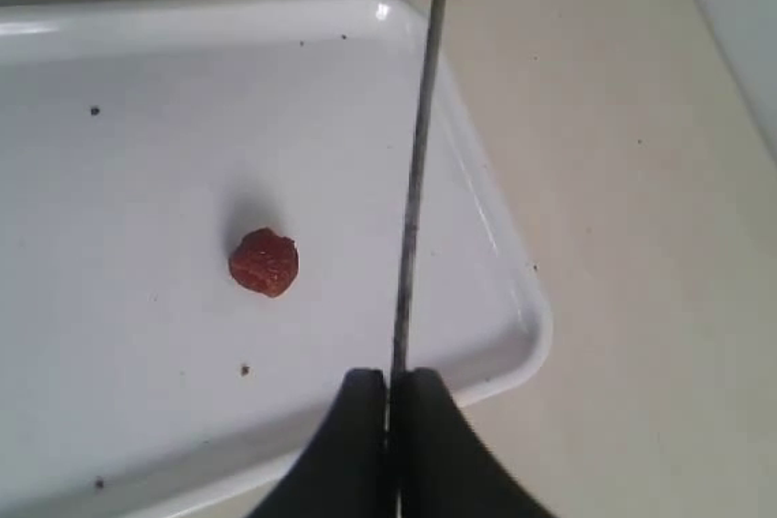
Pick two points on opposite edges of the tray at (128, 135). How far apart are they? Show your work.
True size ≈ 19.8 cm
Opposite edges: (187, 2), (187, 511)
Size in the image = 511 - 2 = 509 px
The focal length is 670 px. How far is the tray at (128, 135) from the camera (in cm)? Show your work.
Distance = focal length × true size / size in the image = 670 × 19.8 / 509 = 26.1 cm
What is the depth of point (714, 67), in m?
0.408
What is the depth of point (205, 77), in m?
0.282
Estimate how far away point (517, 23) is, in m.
0.363
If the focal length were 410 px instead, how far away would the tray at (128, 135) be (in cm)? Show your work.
Distance = focal length × true size / size in the image = 410 × 19.8 / 509 = 15.9 cm
